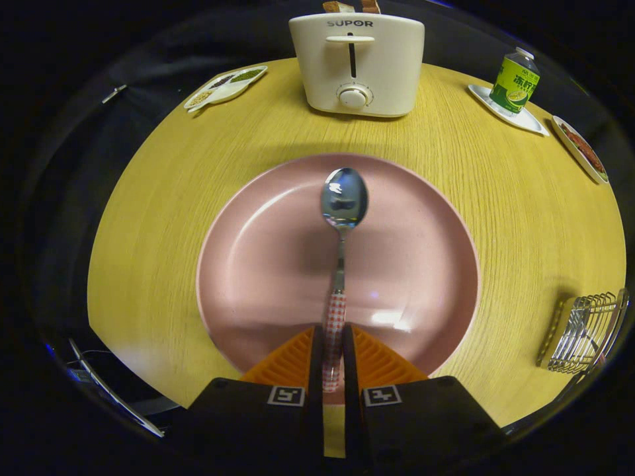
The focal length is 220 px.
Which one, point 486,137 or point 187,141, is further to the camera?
point 187,141

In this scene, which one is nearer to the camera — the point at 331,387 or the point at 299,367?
the point at 299,367

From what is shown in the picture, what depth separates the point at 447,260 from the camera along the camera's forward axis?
0.466 feet

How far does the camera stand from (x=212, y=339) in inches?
5.31

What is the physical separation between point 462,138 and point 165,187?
38.3 cm

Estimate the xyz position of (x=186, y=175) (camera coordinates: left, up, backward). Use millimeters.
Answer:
(171, 94, -234)

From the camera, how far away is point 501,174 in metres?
0.163

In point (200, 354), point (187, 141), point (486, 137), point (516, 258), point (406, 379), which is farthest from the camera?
point (187, 141)

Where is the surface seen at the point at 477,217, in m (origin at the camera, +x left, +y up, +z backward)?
(-0.143, 0.024, -0.156)

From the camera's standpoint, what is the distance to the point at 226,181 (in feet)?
0.704

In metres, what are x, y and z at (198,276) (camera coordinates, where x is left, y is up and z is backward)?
(0.094, -0.033, -0.148)

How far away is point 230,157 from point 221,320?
0.202 metres

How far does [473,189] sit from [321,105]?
0.194 metres

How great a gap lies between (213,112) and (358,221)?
345 mm

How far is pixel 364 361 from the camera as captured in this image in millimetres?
93

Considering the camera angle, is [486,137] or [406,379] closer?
[406,379]

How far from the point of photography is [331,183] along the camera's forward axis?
0.175m

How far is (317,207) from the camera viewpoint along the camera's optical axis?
6.91 inches

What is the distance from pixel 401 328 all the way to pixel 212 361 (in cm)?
16.9

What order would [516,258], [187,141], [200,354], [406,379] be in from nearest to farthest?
[406,379], [516,258], [200,354], [187,141]

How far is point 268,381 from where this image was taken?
75 millimetres

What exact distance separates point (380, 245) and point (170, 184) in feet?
0.906

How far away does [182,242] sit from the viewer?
0.200 metres
